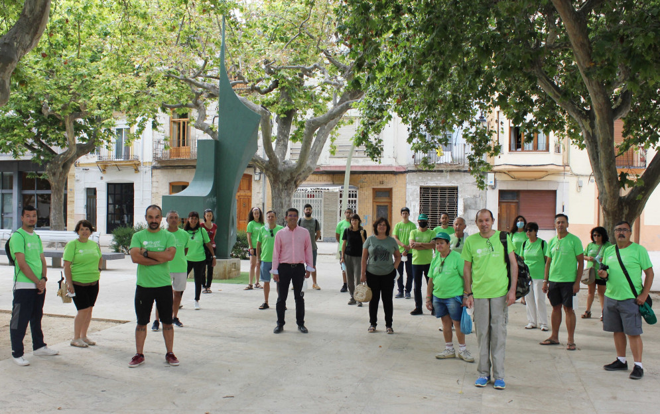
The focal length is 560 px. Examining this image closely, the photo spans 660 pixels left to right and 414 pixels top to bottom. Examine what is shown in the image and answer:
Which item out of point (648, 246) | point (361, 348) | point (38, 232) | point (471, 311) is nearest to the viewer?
point (471, 311)

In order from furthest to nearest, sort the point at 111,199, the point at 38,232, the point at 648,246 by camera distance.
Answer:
the point at 111,199, the point at 648,246, the point at 38,232

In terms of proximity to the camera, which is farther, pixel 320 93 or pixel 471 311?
pixel 320 93

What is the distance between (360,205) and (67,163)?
12.8 metres

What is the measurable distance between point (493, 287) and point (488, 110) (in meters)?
8.17

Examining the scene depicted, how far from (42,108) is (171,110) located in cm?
435

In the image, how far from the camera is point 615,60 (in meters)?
7.62

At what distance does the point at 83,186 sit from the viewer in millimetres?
30359

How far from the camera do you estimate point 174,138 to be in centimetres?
2869

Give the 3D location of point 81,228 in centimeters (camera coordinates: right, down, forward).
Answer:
(-282, 25, 639)

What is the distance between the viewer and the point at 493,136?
25281mm

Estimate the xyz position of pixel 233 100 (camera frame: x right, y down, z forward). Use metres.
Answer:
(-2.13, -2.37, 12.48)

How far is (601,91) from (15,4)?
9331 millimetres

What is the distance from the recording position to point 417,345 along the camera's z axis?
22.7ft

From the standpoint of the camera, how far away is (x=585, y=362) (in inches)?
243

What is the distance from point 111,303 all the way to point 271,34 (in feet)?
29.5

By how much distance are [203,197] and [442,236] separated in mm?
6686

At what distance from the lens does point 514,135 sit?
82.8 ft

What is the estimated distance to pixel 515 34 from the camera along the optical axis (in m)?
9.00

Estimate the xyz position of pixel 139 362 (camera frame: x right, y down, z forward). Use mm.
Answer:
(-1949, 1589, 5766)

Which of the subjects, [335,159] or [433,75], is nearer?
[433,75]

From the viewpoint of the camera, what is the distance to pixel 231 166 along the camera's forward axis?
41.1 ft

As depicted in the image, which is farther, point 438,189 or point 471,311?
point 438,189
